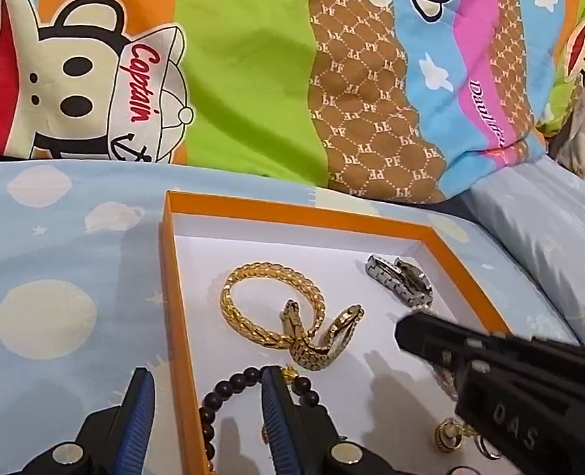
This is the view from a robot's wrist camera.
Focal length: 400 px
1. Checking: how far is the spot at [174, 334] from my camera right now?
16.7 centimeters
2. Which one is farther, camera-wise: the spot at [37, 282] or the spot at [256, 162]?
The spot at [256, 162]
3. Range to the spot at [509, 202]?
44.4 centimeters
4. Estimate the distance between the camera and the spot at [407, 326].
18.6 centimeters
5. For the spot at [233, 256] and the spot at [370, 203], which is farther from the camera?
The spot at [370, 203]
